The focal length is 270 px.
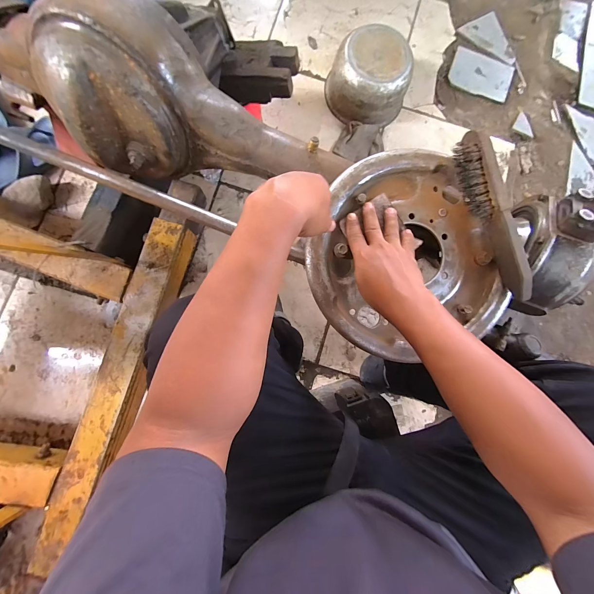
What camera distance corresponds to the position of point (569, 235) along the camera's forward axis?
1.227 ft

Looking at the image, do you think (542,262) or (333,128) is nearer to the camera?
(542,262)

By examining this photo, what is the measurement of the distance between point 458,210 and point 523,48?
0.921 metres

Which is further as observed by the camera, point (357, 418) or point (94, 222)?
point (94, 222)

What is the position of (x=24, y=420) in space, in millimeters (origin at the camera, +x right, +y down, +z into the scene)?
(-642, 291, 645)

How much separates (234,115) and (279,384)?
395 mm

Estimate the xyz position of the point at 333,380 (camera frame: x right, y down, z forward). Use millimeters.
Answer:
(97, 220, 724)

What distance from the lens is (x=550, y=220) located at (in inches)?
15.38

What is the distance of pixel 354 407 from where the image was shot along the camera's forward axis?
50.5 cm

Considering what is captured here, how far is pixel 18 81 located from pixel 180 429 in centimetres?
64.4

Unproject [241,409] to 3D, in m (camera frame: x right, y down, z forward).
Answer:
(-0.048, 0.098, 0.239)

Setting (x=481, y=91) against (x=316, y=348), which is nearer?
(x=316, y=348)

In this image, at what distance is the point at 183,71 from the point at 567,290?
63.9 cm

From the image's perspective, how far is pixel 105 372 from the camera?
1.737 feet

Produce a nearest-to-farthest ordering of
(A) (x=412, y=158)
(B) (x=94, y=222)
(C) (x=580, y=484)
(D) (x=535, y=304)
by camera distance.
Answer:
(C) (x=580, y=484), (A) (x=412, y=158), (D) (x=535, y=304), (B) (x=94, y=222)

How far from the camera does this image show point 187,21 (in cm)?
47.3

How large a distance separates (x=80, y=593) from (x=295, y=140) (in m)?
0.520

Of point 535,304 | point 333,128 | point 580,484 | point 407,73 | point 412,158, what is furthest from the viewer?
point 333,128

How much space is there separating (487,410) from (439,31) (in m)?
1.117

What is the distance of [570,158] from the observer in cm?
81.0

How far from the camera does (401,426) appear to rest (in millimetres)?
719

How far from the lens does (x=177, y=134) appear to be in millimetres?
426

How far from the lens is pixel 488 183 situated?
0.369 metres
